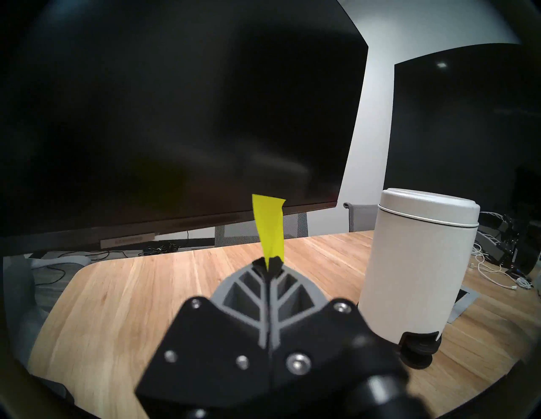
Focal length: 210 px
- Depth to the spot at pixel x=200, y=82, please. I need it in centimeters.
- roughly 16.5 centimeters
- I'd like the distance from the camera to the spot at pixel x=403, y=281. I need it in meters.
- roughly 0.295 meters
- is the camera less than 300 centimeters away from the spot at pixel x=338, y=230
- yes
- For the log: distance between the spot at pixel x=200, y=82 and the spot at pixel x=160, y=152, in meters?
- roughly 0.070 meters
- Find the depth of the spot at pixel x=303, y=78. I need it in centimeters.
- roughly 25.8 centimeters
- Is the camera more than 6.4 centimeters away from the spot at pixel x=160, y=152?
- yes
